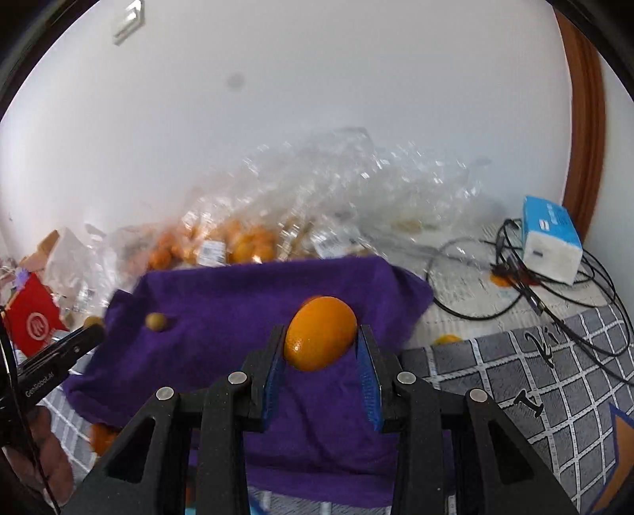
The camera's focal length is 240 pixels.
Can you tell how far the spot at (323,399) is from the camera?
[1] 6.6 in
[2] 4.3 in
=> 1
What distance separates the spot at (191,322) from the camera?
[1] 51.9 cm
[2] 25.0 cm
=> 2
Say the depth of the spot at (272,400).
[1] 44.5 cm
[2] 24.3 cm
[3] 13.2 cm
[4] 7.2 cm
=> 4
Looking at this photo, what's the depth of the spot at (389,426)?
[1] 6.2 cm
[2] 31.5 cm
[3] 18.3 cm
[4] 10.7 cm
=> 1
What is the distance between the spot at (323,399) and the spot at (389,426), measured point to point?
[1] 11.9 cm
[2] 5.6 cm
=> 1
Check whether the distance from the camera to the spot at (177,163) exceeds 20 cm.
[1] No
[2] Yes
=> 2
